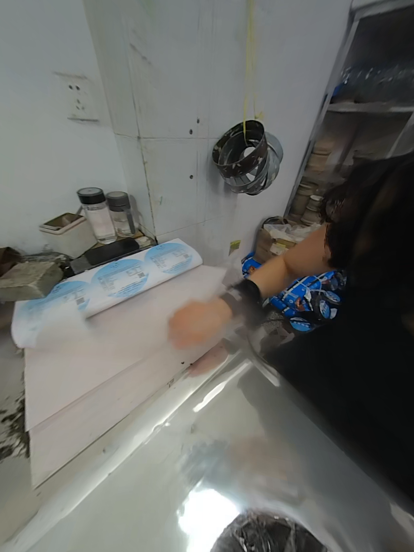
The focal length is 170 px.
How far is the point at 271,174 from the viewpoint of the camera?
0.64m

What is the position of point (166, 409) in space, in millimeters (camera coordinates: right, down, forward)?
(-74, 246, 321)

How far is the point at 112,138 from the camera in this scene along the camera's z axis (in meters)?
0.56

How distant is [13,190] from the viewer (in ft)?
1.73

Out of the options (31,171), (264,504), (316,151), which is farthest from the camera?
(316,151)

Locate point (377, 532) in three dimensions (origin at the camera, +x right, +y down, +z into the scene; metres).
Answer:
(0.224, 0.337, 0.228)

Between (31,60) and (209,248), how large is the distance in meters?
0.87

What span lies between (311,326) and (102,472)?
132.5 cm

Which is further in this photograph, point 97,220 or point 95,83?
point 97,220

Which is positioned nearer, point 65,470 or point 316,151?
point 65,470

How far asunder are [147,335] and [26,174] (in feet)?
2.05

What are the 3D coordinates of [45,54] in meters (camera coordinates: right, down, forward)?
(-0.508, -0.698, 0.548)

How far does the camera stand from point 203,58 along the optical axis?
49.9 cm

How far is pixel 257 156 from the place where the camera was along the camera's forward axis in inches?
20.90

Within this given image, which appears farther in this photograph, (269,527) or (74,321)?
(74,321)

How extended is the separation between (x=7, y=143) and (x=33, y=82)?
312mm

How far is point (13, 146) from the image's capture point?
0.51 metres

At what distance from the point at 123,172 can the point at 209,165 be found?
328 millimetres

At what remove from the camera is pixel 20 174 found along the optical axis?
52.9cm

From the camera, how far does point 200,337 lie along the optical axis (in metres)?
0.40

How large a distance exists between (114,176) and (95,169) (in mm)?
59

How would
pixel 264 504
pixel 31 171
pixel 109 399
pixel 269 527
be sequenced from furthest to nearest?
pixel 31 171 → pixel 109 399 → pixel 264 504 → pixel 269 527

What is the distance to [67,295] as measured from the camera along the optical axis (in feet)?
1.45
